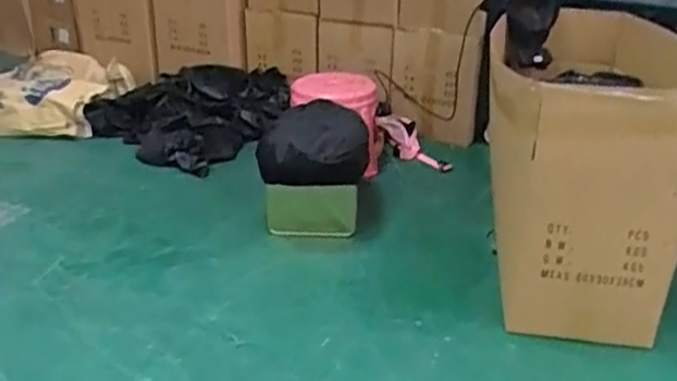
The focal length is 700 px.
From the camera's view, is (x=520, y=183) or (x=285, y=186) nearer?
(x=520, y=183)

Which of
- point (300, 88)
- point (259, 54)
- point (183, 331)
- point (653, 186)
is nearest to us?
point (653, 186)

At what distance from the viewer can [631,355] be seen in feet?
4.491

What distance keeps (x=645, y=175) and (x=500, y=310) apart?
0.426 meters

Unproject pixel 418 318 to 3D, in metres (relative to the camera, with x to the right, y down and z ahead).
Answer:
(0.172, 0.275, 1.514)

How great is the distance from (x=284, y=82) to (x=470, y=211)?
0.843 meters

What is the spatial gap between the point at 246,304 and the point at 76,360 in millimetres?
363

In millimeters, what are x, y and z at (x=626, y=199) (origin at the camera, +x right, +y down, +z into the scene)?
(539, 17, 1316)

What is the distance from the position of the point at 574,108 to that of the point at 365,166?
0.639 meters

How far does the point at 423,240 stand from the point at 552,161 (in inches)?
23.16

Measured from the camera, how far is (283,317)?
146.9cm

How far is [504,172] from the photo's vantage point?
156.8cm

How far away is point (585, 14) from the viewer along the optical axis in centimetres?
181.1

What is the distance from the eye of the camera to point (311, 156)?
1.704 metres

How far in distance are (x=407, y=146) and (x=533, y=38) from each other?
0.605m

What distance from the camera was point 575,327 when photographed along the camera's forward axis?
1393mm

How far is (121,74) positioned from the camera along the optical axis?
7.786 feet

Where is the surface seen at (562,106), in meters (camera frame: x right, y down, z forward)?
(0.402, -0.152, 1.263)

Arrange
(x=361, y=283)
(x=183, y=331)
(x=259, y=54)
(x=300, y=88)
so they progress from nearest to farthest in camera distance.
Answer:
(x=183, y=331) < (x=361, y=283) < (x=300, y=88) < (x=259, y=54)

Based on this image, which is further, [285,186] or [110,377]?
[285,186]

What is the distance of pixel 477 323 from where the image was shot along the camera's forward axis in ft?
4.959

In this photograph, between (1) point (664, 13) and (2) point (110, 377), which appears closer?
(2) point (110, 377)

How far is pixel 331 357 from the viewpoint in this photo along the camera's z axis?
1.395m
